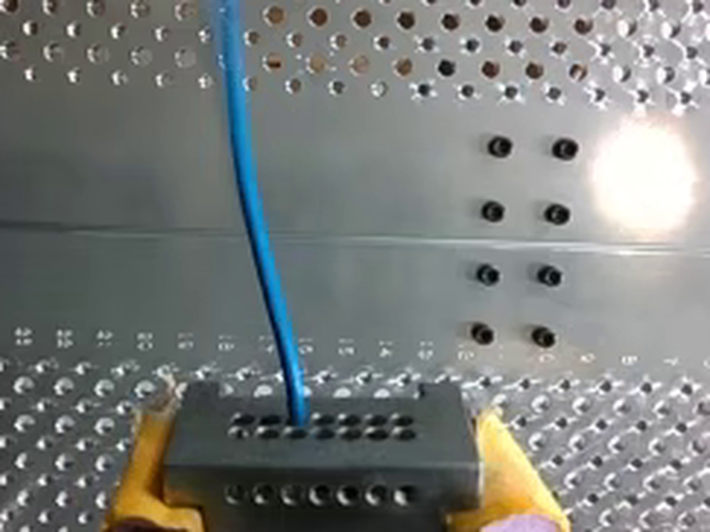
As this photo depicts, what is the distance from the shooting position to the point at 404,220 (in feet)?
1.396

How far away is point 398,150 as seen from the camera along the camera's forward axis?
1.378 ft

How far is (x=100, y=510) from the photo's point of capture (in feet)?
1.450

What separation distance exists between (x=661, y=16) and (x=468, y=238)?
0.130 metres

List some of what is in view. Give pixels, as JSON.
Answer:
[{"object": "connector", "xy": [322, 442]}]

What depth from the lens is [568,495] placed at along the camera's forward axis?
1.489 ft

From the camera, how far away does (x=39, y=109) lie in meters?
0.408

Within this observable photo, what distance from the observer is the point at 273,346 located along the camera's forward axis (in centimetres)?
43.2

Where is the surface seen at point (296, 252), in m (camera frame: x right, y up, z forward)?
(-0.028, 0.006, 0.426)

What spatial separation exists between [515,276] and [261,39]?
0.164 m

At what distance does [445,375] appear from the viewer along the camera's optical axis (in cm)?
44.0

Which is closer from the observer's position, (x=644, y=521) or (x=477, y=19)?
(x=477, y=19)

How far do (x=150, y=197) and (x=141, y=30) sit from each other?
7.5 cm

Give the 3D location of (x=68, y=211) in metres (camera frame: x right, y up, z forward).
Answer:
(-0.137, 0.026, 0.417)

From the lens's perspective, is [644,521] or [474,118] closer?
[474,118]

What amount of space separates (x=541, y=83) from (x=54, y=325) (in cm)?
26.0

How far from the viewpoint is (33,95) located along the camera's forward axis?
1.336ft
